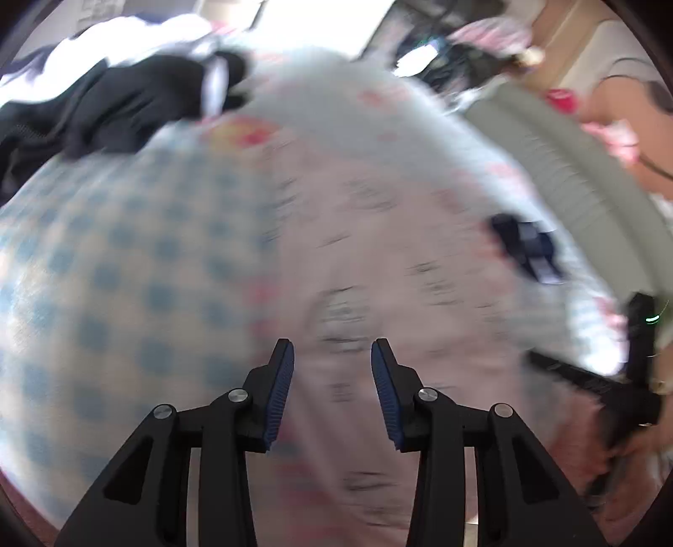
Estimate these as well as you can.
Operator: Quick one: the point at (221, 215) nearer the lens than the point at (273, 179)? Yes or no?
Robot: yes
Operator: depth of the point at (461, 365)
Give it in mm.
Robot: 170 mm
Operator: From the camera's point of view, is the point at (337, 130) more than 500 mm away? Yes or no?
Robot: no
